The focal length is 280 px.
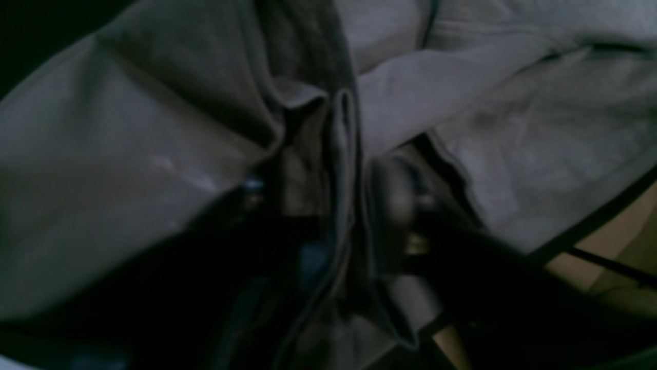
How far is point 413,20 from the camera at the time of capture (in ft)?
0.39
